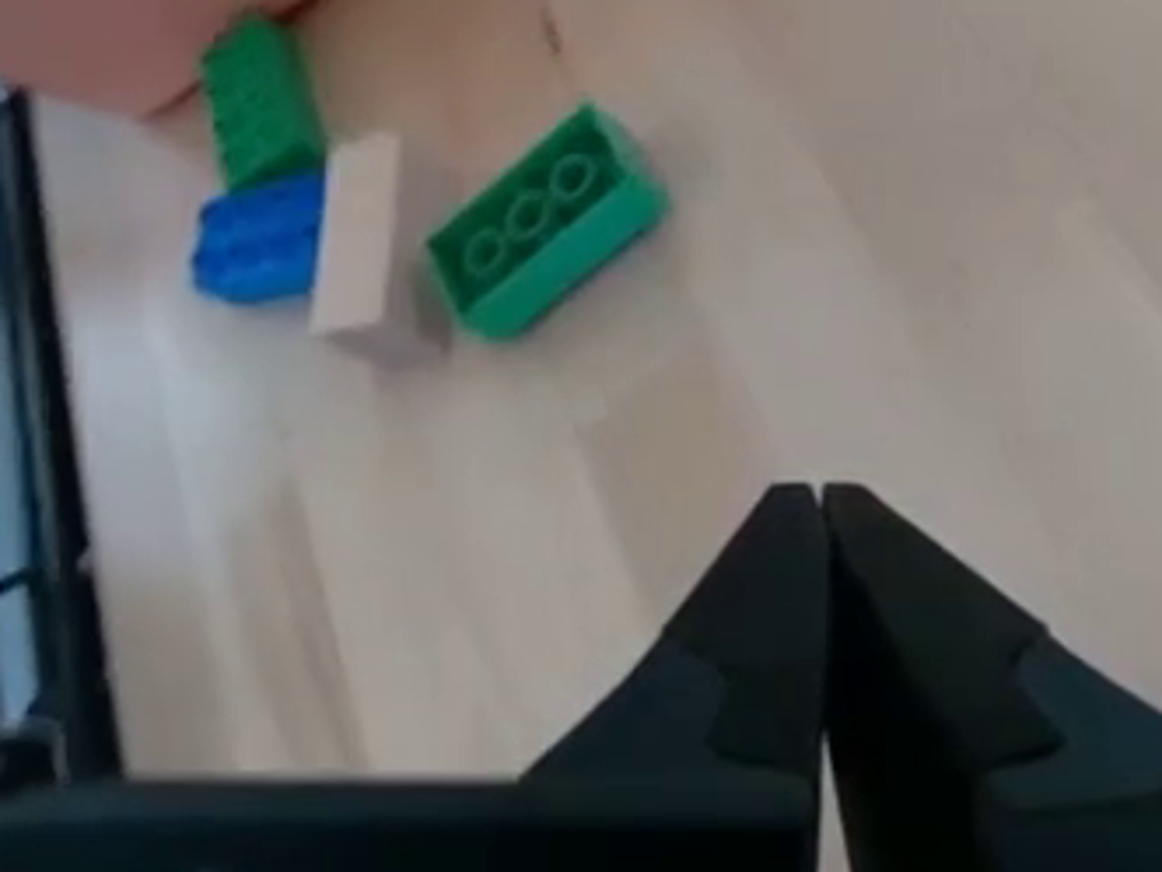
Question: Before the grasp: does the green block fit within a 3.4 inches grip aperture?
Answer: yes

